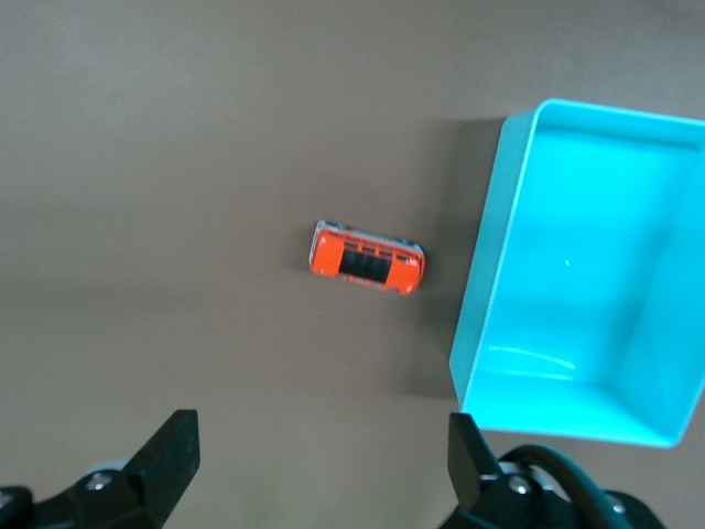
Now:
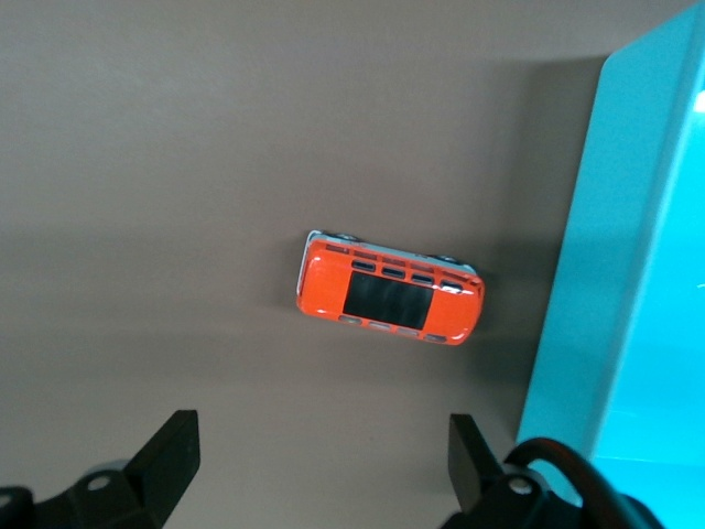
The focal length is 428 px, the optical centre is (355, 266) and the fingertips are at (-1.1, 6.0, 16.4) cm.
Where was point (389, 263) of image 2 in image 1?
[366, 244]
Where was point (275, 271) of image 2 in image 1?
[295, 246]
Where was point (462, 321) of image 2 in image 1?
[409, 280]
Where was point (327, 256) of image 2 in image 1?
[329, 238]
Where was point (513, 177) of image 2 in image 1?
[447, 191]
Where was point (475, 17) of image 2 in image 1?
[424, 91]
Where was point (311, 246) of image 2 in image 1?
[319, 232]
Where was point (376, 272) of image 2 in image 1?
[358, 249]
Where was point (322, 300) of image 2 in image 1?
[325, 265]
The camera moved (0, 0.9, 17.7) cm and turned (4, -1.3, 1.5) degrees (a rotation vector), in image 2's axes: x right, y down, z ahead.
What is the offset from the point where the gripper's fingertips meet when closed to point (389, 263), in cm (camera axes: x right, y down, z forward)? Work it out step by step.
Same point in image 1: (366, 244)
Lens distortion: small, but the shift is too small to rely on once the turn is undone
Depth by eye ≈ 25.6 cm
Right of the camera = (x - centre x) × depth / focal length = (389 - 355) × 25.6 / 428 = 2.0 cm
Down from the camera = (y - centre y) × depth / focal length = (263 - 266) × 25.6 / 428 = -0.2 cm
Offset = (right, down, depth) - fingertips = (2.0, -0.2, 25.6) - (-1.1, 6.0, 16.4) = (3.1, -6.2, 9.2) cm
Between the fingers? no
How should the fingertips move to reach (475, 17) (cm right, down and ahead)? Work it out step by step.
Same point in image 1: (424, 91)
Lens distortion: small
With the camera's turn undone = (424, 91) rotated by (-4, 1.3, -1.5) degrees = (428, 123)
Disparity in y = 123 - 17 = 106 px
Pixels from centre = 123 - 266 = -143 px
Depth = (focal length × move down - pixels from centre × move ahead) / disparity = (428 × 0.9 - (-143) × 17.7) / 106 = (385.2 - (-2531.1)) / 106 = 2916.3 / 106 = 27.5 cm
Right of the camera ≈ 7.8 cm
Down from the camera ≈ -16.2 cm
Offset = (right, down, depth) - fingertips = (7.8, -16.2, 27.5) - (-1.1, 6.0, 16.4) = (8.9, -22.2, 11.1) cm
Between the fingers? no
